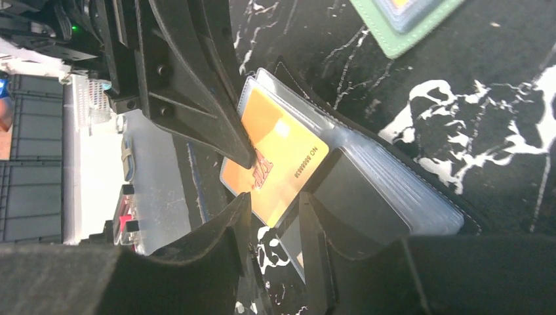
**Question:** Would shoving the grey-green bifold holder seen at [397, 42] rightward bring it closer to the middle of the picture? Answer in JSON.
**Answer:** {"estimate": "no"}

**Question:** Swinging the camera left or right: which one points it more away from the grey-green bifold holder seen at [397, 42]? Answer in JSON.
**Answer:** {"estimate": "left"}

